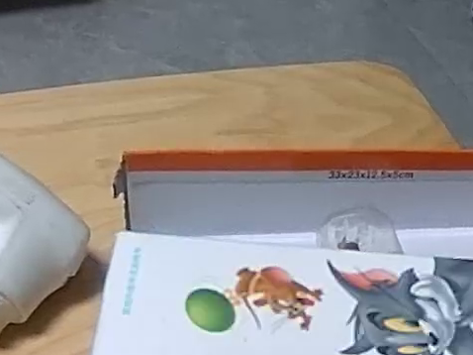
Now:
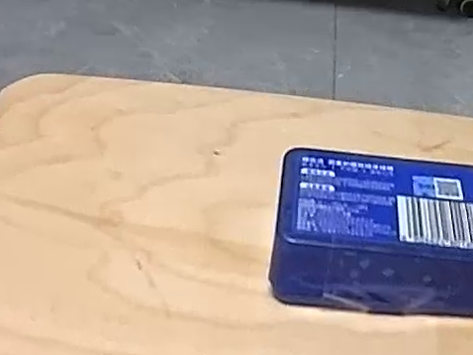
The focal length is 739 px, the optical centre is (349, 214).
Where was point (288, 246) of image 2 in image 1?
out of view
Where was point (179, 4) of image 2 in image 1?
out of view
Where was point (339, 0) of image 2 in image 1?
out of view
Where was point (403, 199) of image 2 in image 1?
out of view
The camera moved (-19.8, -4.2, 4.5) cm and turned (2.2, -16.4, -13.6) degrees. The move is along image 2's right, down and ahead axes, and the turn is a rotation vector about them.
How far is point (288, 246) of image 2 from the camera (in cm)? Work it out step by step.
Match in image 1: out of view, so can't triangulate
Depth ≈ 25.5 cm
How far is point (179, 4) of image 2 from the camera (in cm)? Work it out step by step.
Match in image 1: out of view, so can't triangulate
Depth ≈ 115.9 cm
